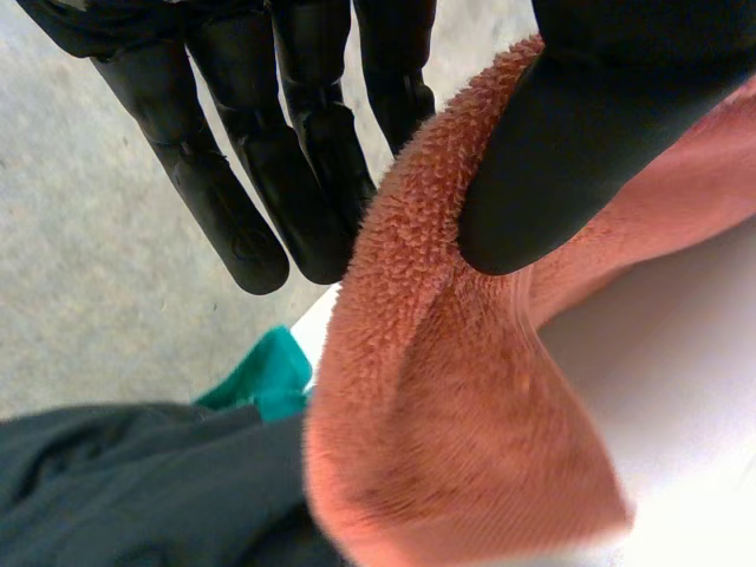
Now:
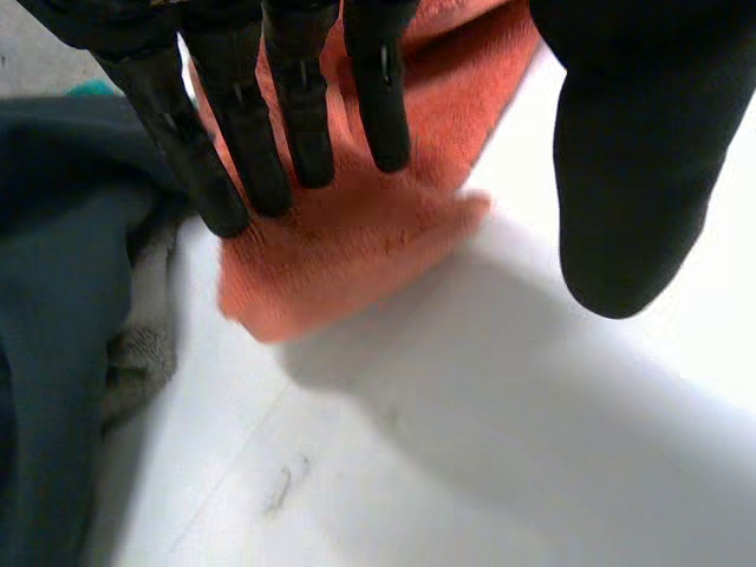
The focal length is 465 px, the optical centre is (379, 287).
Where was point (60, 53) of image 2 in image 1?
[255, 300]
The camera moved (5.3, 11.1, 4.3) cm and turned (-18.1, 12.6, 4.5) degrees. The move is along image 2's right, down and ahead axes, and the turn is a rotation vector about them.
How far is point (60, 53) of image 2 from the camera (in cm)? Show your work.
Match in image 1: (255, 300)
Lens distortion: small
Without the rotation = (255, 300) rotated by (18.1, -12.6, -4.5) degrees = (123, 159)
Parallax in y = 159 − 53 = 106 px
Pixels from centre = 159 − 287 = -128 px
Depth = (focal length × move down − pixels from centre × move ahead) / parallax = (465 × 11.1 − (-128) × 4.3) / 106 = (5161.5 − (-550.4)) / 106 = 5711.9 / 106 = 53.9 cm
